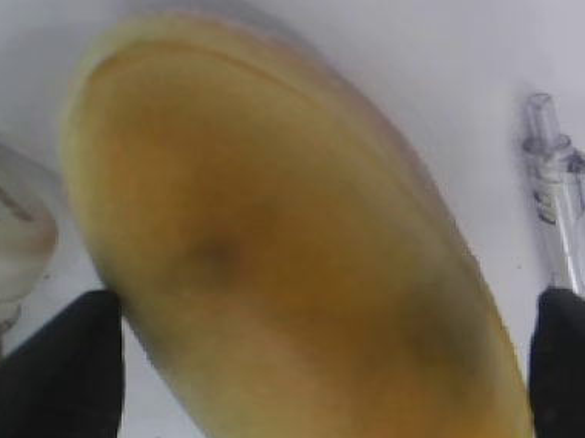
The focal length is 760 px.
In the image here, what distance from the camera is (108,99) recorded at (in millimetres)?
106

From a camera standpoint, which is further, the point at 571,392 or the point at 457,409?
the point at 457,409

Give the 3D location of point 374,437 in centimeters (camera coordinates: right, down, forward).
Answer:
(1.3, 3.5, 12.5)

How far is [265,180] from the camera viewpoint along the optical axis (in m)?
0.107

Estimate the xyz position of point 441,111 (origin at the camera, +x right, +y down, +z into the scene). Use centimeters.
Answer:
(3.4, -2.5, 17.0)

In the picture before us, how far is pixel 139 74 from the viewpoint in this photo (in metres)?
0.106

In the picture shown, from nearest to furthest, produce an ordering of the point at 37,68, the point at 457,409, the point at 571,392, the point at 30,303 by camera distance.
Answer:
the point at 571,392
the point at 457,409
the point at 37,68
the point at 30,303

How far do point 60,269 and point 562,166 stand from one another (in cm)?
11.5

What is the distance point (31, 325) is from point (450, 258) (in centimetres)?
9.8

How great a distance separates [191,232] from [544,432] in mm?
61

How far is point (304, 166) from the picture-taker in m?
0.110

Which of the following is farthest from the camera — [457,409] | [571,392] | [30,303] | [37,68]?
[30,303]

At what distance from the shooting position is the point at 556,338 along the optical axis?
0.110 meters

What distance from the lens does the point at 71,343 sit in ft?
0.335

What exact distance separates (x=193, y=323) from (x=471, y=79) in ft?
0.298

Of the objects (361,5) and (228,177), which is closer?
(228,177)

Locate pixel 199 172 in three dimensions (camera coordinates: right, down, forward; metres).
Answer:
(-0.013, -0.006, 0.105)

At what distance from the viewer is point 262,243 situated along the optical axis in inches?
4.27

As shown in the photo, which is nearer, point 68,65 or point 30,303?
point 68,65

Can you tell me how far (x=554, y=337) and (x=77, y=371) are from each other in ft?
0.217

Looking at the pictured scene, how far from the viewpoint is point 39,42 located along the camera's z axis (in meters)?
0.150

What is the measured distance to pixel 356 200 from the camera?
0.376ft
